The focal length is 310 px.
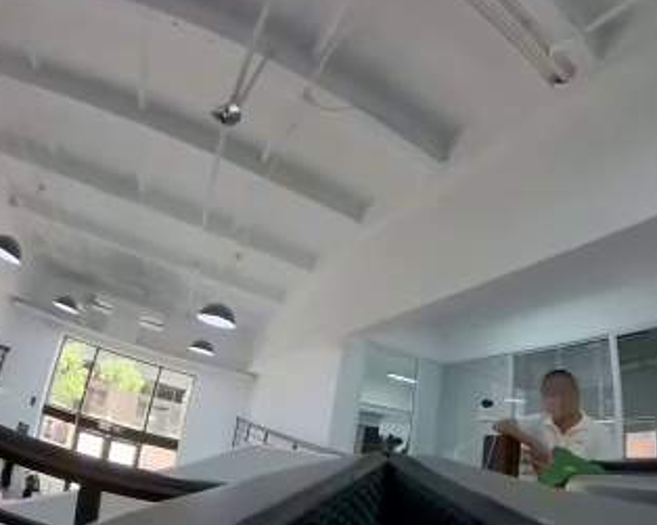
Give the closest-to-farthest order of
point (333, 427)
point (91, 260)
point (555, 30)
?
point (555, 30) < point (333, 427) < point (91, 260)

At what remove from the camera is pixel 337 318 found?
3573 mm

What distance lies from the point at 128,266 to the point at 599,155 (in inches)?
287.93

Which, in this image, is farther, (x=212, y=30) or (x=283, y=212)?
(x=283, y=212)

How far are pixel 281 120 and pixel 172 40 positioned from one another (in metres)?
1.246

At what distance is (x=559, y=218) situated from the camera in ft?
4.703

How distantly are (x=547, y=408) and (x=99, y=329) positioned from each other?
7.714m

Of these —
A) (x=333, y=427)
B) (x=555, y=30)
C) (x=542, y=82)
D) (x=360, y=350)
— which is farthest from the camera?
(x=360, y=350)

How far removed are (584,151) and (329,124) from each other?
224.5 centimetres

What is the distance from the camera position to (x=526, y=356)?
3.246 m

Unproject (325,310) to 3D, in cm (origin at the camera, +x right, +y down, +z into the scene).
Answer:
(-4.8, 61.3, 402.2)

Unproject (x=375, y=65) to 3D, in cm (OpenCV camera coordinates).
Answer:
(32.1, -155.2, 230.0)

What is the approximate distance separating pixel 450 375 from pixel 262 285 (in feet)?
12.451

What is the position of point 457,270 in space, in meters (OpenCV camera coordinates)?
(0.884, 0.045, 2.061)

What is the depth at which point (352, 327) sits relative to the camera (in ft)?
10.417

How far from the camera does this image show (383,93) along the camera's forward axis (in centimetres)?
249.4

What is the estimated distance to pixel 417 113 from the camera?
256.8cm

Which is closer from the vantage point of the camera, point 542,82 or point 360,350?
point 542,82

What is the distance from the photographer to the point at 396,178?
11.200 feet

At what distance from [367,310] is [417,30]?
2407 mm

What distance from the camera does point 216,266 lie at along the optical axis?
5.884m

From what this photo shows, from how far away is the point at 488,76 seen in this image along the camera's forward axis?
81.57 inches
